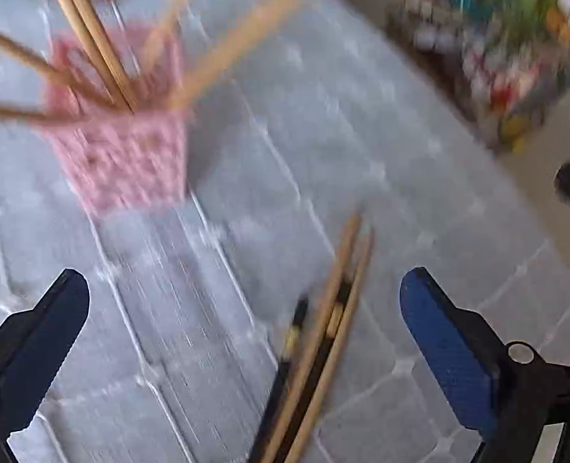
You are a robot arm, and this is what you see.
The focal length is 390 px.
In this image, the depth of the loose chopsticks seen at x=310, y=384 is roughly twenty-two centimetres.
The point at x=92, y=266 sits twenty-two centimetres from the camera.
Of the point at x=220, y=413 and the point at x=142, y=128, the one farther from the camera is the point at x=220, y=413.
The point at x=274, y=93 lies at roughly thirty-one centimetres from the camera.
